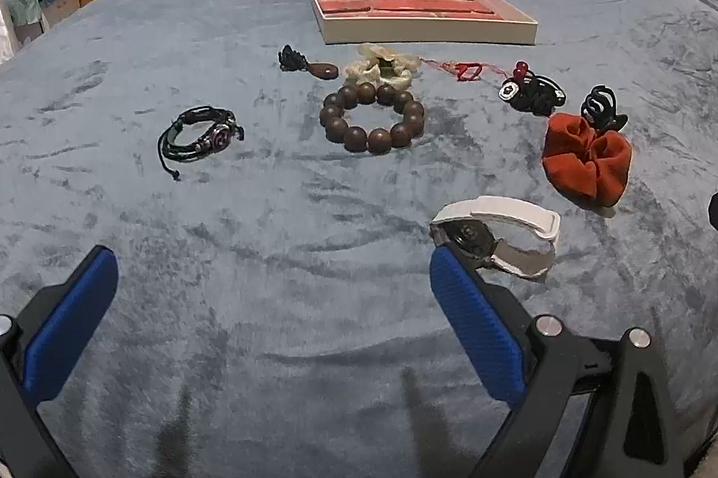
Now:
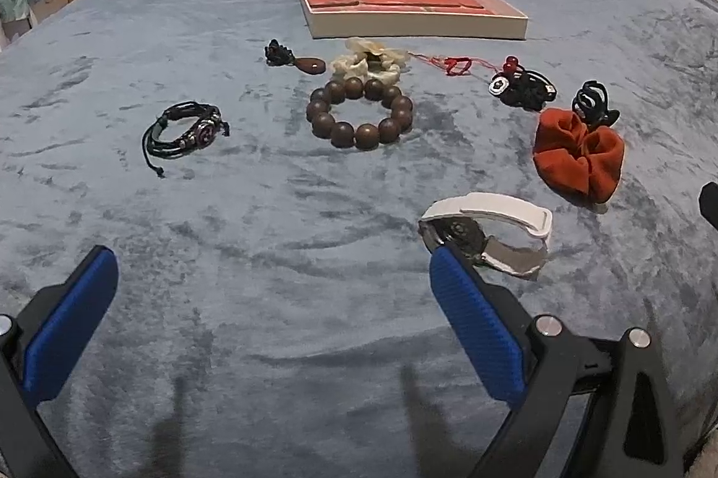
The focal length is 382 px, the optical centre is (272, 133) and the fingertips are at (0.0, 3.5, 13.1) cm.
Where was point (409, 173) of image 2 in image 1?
[420, 177]
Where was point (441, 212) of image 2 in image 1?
[451, 215]
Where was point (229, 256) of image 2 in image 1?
[244, 257]
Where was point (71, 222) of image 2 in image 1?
[87, 224]
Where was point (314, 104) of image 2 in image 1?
[328, 109]
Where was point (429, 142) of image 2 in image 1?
[440, 147]
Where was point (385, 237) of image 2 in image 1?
[396, 240]
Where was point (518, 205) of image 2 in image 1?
[526, 208]
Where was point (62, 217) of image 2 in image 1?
[79, 219]
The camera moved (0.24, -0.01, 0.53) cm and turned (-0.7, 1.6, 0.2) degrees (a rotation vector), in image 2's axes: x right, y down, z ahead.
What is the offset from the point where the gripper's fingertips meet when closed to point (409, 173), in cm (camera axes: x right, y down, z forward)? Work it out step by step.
Match in image 1: (420, 177)
Lens distortion: small
Without the rotation = (420, 177) rotated by (0.7, -1.6, -0.2) degrees = (408, 171)
Shift in y = 171 − 173 = -2 px, too small to triangulate
Estimated depth ≈ 26.8 cm
Right of the camera ≈ 10.1 cm
Down from the camera ≈ 3.0 cm
Offset = (right, down, depth) − fingertips = (10.1, 3.0, 26.8) − (0.0, 3.5, 13.1) = (10.1, -0.5, 13.7) cm
Between the fingers? no
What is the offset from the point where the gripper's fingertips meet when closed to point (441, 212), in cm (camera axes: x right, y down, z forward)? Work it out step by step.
Match in image 1: (451, 215)
Lens distortion: too large to triangulate
Estimated depth ≈ 21.2 cm
Right of the camera ≈ 10.3 cm
Down from the camera ≈ 4.8 cm
Offset = (right, down, depth) − fingertips = (10.3, 4.8, 21.2) − (0.0, 3.5, 13.1) = (10.3, 1.3, 8.1) cm
Between the fingers? no
